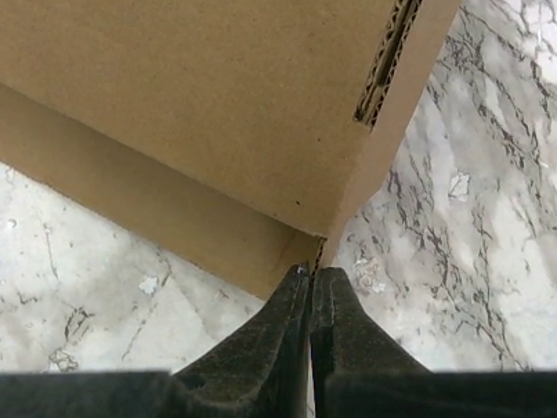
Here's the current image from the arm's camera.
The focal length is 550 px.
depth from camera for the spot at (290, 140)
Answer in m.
Around 0.129 meters.
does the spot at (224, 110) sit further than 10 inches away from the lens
Nope.
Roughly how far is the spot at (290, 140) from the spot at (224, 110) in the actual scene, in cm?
About 1.8 centimeters, straight-line.
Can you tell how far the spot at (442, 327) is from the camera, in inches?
It's about 7.9 inches away.
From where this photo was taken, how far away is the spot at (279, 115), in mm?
Its depth is about 128 millimeters.
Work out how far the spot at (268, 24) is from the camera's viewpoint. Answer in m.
Roughly 0.122 meters.
